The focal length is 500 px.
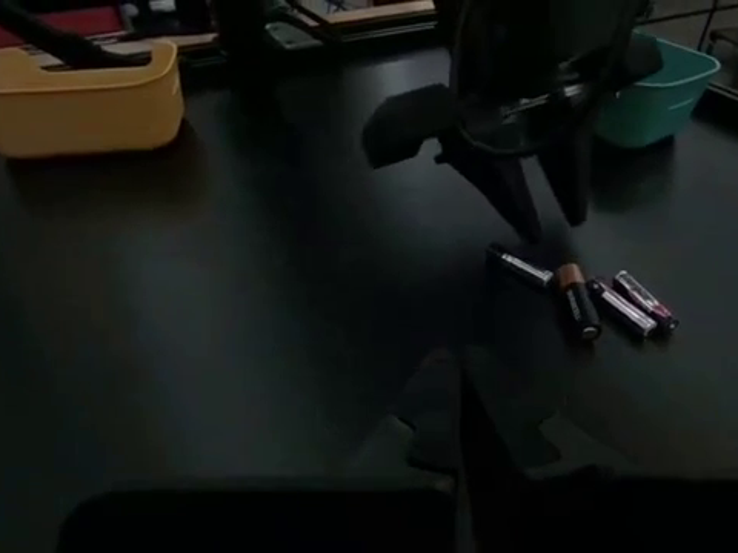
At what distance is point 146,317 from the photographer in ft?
0.934

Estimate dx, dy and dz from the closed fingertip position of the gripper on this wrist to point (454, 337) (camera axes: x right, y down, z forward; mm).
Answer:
(28, 13, 156)

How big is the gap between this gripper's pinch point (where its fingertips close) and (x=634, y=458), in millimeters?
151

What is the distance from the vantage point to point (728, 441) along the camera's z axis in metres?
0.211

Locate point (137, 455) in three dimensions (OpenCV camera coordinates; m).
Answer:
(-0.100, 0.078, 0.223)

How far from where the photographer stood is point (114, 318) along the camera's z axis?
28.5cm

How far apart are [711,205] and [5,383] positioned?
0.445 meters

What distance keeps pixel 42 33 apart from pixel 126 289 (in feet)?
1.034

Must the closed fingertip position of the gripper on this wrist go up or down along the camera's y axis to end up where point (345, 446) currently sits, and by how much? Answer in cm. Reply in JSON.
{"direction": "down", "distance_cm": 5.5}

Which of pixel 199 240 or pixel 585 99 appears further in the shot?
pixel 199 240

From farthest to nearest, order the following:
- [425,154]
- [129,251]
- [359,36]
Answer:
[359,36] → [425,154] → [129,251]

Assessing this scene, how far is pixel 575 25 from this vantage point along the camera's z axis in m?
0.224

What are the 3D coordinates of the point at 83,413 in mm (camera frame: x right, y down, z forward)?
(-132, 64, 240)

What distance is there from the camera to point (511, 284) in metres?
0.291

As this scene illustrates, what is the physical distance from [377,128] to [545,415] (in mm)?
208

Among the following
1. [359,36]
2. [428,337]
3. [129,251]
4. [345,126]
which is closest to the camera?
[428,337]

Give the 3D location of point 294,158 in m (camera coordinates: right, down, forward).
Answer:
(-0.059, -0.095, 0.411)

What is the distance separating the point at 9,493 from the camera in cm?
21.3

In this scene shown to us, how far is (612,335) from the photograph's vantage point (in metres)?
0.259

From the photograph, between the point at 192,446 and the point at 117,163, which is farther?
the point at 117,163

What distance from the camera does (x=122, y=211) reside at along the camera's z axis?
364 millimetres

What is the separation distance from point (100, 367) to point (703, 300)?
329 millimetres

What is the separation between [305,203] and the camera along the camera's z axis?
36.3cm

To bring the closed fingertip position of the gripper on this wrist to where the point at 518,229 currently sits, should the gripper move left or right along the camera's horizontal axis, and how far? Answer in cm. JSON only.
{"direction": "right", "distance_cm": 7.3}

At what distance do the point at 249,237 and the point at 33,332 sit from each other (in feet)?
0.424

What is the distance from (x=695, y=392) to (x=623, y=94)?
0.239 m

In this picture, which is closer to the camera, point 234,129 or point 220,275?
point 220,275
